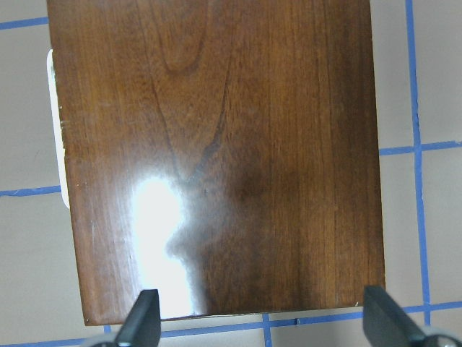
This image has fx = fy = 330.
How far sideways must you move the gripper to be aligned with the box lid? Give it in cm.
Should be 2.7 centimeters left.
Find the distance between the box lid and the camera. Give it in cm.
Close to 27.8 centimeters.
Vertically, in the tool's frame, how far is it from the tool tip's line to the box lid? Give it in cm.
Estimate: 5.7 centimeters up.
